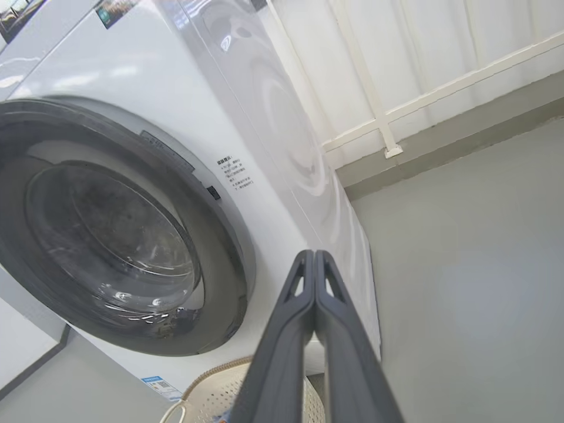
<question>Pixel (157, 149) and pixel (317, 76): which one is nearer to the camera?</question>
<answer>pixel (157, 149)</answer>
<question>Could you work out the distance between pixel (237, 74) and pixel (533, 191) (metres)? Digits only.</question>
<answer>0.797</answer>
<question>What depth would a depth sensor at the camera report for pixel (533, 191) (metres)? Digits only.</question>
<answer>0.714</answer>
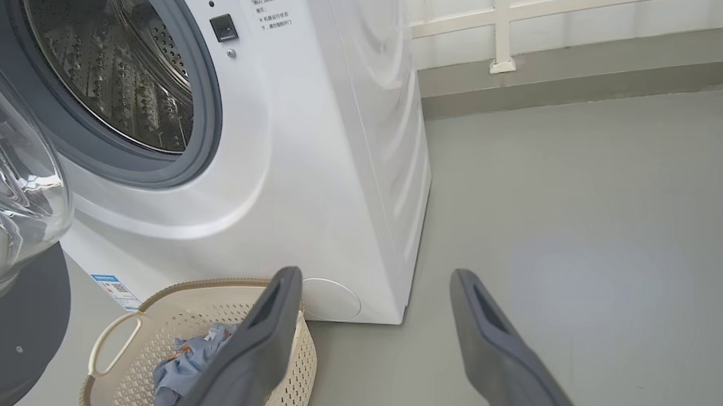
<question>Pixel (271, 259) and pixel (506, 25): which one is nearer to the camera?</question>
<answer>pixel (271, 259)</answer>
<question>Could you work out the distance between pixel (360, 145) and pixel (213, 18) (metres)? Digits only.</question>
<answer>0.185</answer>
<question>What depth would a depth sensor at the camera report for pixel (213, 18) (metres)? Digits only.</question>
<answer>0.355</answer>
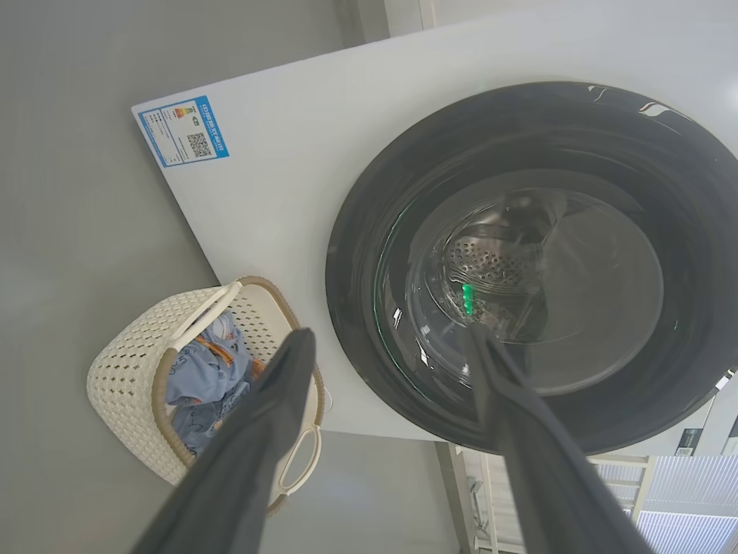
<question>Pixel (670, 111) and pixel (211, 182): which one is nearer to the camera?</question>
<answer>pixel (670, 111)</answer>
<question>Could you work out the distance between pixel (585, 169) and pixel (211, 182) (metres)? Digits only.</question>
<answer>0.421</answer>
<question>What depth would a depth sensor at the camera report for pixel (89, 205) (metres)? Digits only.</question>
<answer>0.433</answer>
